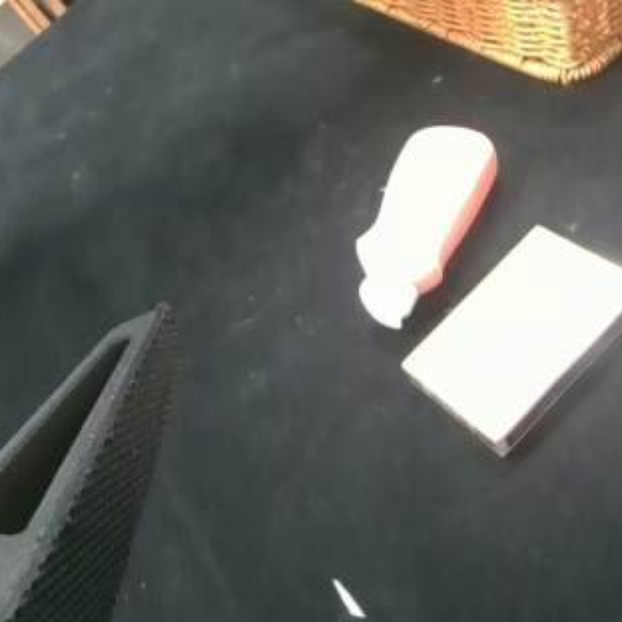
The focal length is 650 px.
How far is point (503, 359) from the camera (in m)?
0.28
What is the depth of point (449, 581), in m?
0.27
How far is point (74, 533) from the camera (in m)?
0.09
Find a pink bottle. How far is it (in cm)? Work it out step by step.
Location: (425, 218)
Edge pixels: (381, 204), (459, 243)
Size in pixels = √((459 - 381)² + (243 - 204)²) = 87 px
Physical size ≈ 4.8 cm
Depth = focal length · physical size / size in pixels = 650 · 4.8 / 87 = 35.9 cm
